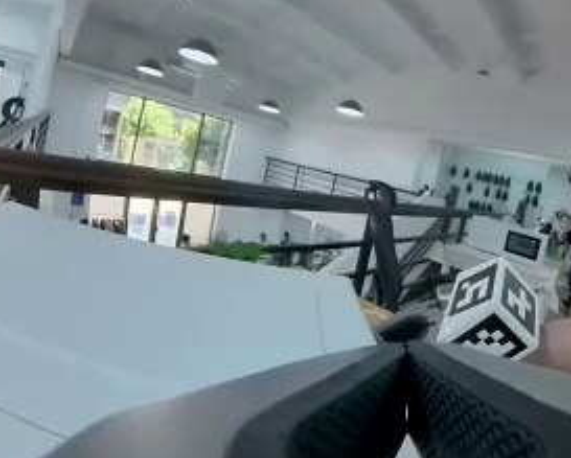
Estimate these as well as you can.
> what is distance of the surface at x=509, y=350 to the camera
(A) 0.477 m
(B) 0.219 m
(B)
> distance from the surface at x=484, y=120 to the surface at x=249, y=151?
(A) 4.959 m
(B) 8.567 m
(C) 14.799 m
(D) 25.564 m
(A)
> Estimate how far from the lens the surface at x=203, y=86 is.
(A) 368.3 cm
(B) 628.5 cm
(B)
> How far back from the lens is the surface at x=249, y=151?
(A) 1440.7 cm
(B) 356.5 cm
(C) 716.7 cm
(C)
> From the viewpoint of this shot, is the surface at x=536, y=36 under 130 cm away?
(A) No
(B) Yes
(A)
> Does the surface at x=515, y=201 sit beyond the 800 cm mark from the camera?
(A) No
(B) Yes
(A)
